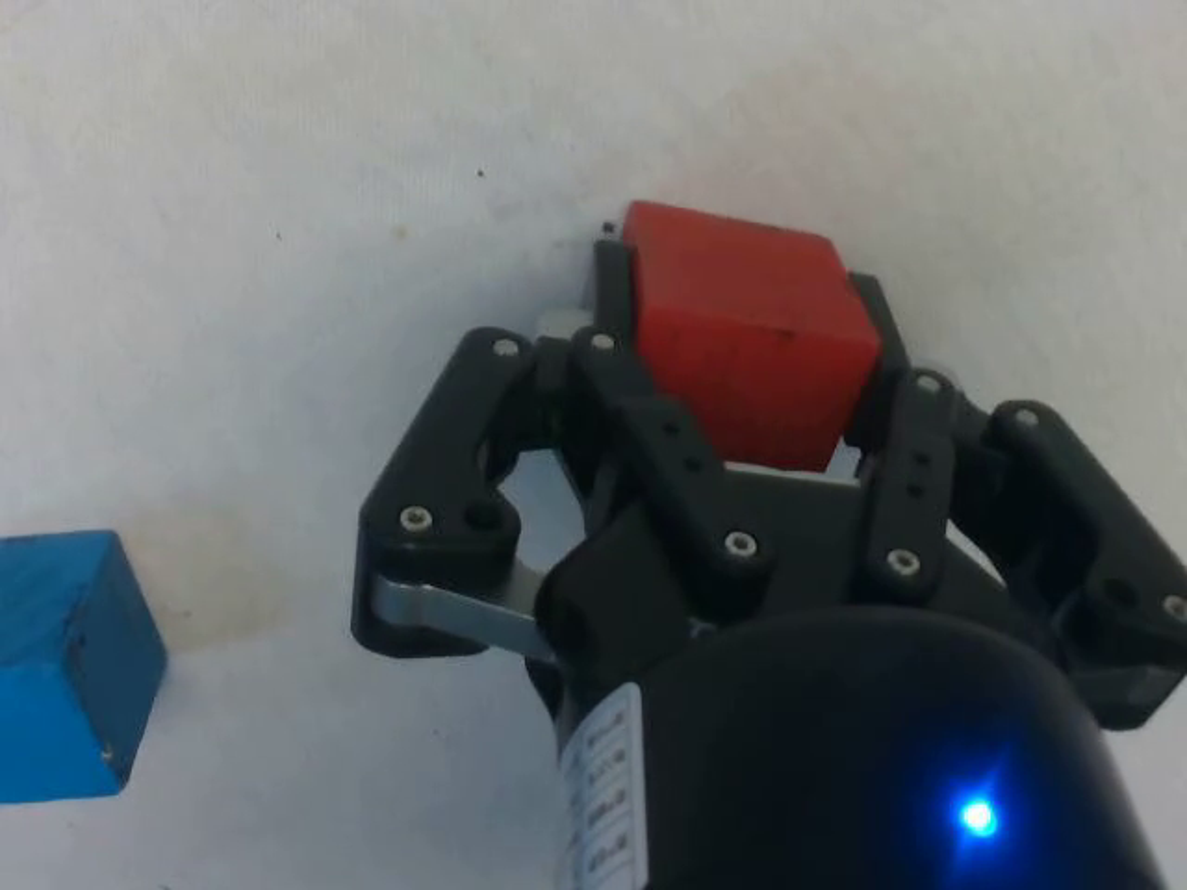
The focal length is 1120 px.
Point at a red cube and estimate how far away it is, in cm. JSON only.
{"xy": [746, 355], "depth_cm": 20.8}
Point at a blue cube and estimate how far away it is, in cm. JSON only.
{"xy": [65, 659], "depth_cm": 27.0}
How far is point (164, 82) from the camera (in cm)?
23.7
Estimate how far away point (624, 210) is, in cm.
25.9
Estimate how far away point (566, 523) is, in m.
0.31
